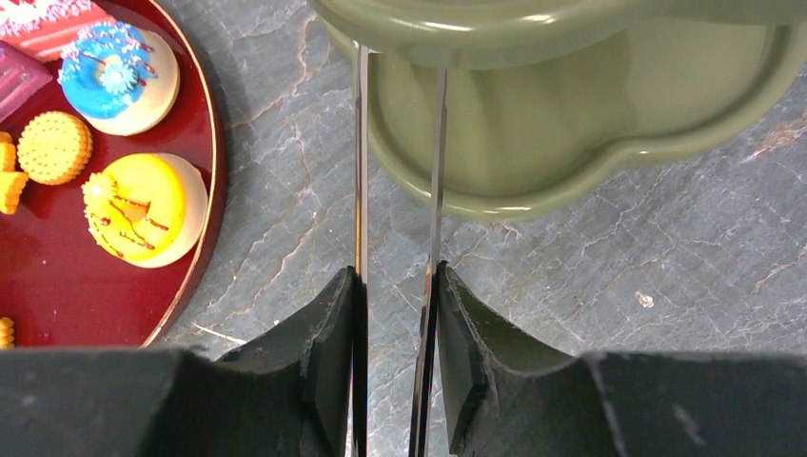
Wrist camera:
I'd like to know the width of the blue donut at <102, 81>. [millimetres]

~59 millimetres.

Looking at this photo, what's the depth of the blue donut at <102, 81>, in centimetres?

~24.2 centimetres.

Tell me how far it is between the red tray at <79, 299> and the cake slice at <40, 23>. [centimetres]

~17.6 centimetres.

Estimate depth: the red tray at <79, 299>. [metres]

~0.263 metres.

